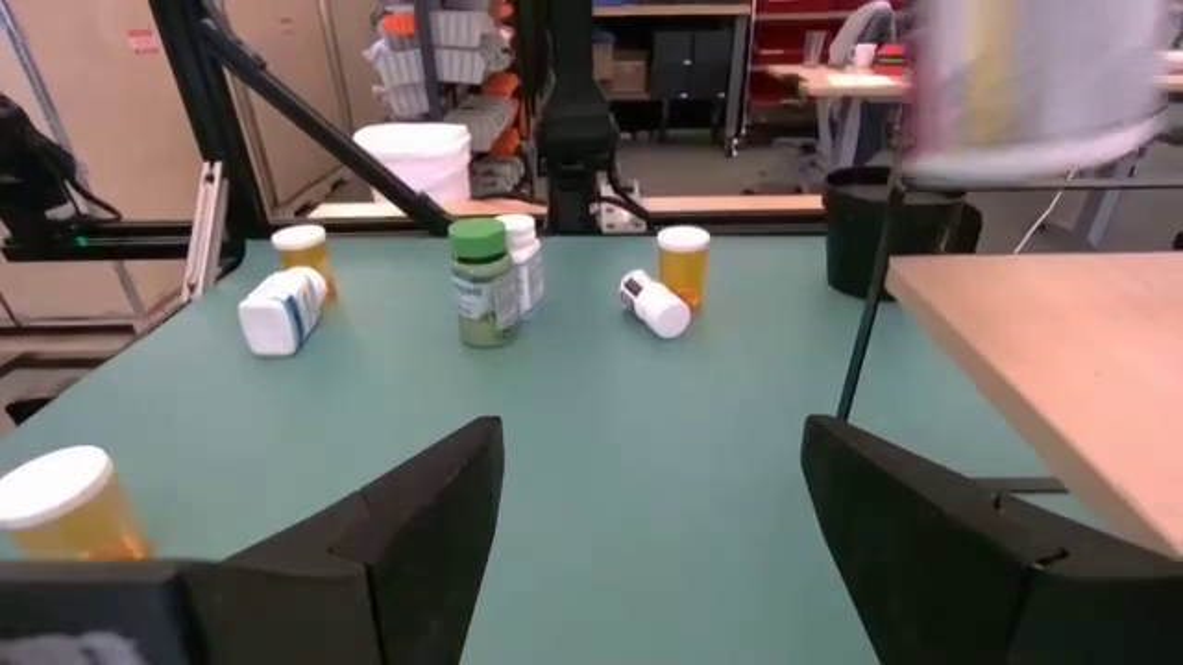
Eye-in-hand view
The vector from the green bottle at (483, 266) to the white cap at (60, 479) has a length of 27.1 centimetres.
